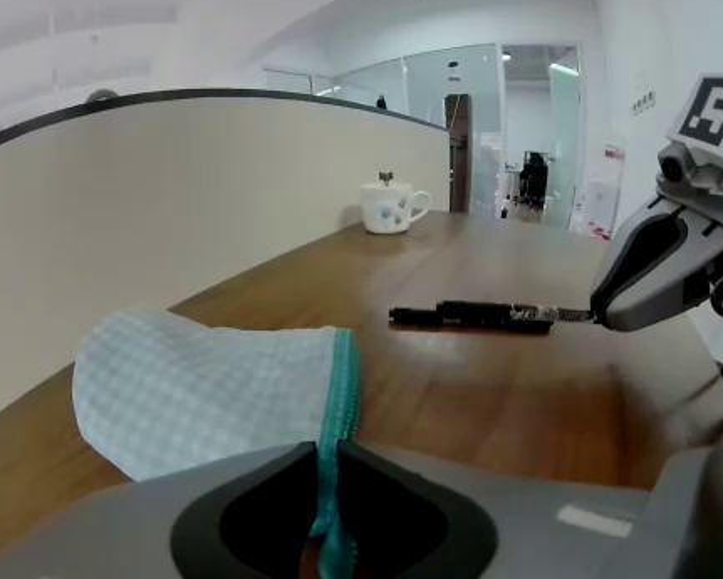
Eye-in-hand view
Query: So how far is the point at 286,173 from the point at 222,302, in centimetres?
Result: 25 centimetres
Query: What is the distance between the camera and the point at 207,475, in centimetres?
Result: 6 centimetres
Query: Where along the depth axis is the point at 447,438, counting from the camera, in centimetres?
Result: 12 centimetres
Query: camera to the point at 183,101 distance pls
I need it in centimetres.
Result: 24 centimetres
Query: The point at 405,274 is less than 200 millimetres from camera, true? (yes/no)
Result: no
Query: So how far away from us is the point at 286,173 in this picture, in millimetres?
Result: 395 millimetres
